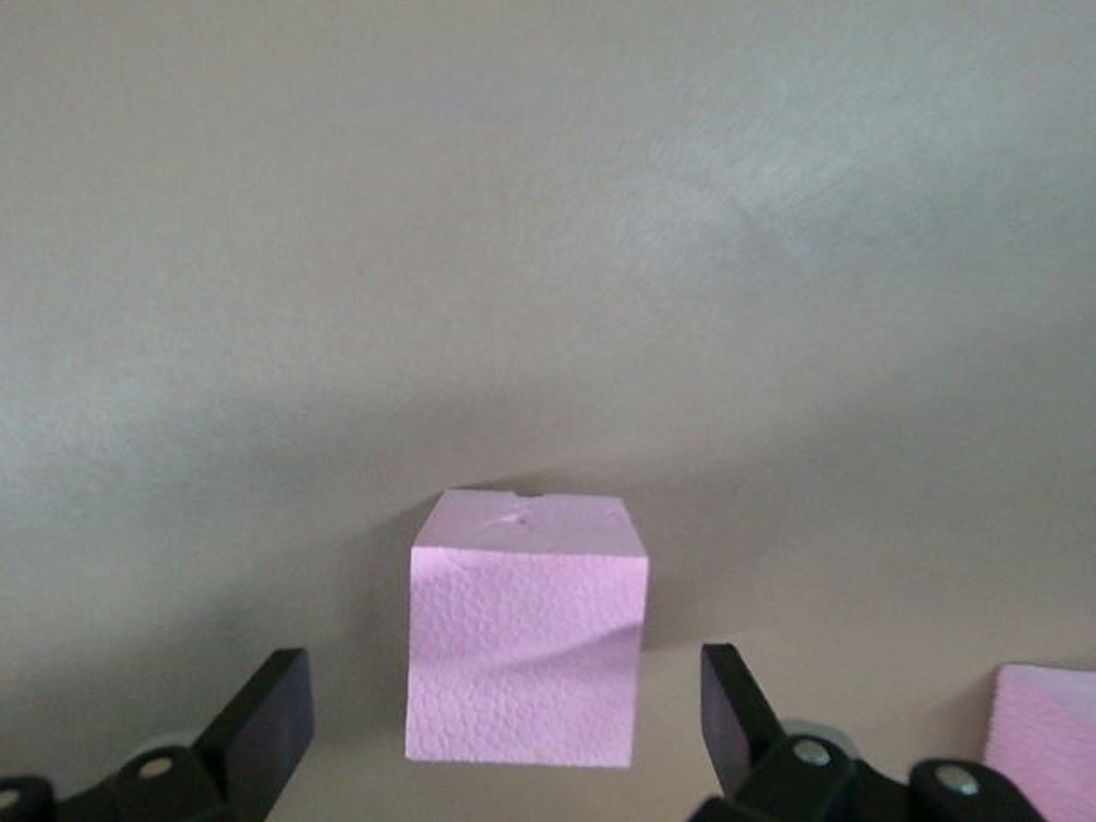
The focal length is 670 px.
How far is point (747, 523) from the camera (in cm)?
23.0
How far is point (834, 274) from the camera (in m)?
0.218
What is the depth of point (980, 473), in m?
0.229
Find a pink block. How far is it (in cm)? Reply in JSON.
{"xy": [526, 586], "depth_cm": 16.6}
